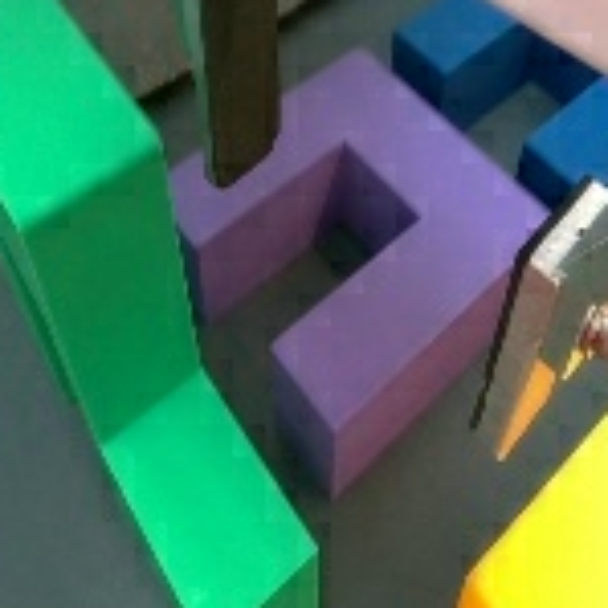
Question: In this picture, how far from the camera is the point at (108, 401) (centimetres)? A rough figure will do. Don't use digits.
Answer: fifteen centimetres

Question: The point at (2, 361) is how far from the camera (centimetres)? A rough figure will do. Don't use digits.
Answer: twenty-three centimetres

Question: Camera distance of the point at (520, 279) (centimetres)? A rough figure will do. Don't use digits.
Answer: eleven centimetres

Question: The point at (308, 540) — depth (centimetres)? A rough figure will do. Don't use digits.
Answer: fourteen centimetres

